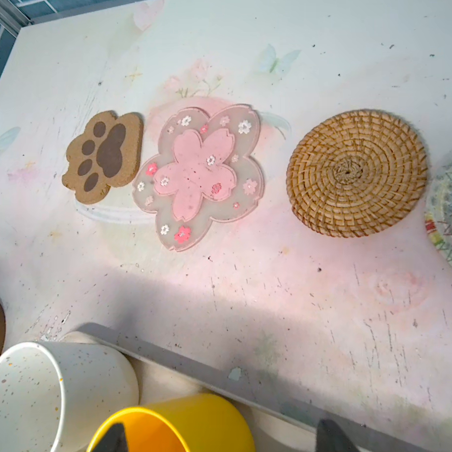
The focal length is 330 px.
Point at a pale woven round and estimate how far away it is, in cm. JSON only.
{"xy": [358, 168], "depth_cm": 27.9}
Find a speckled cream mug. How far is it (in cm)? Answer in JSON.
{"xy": [34, 401], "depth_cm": 28.1}
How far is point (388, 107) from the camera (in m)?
0.284
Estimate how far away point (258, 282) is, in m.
0.291
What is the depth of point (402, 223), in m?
0.255
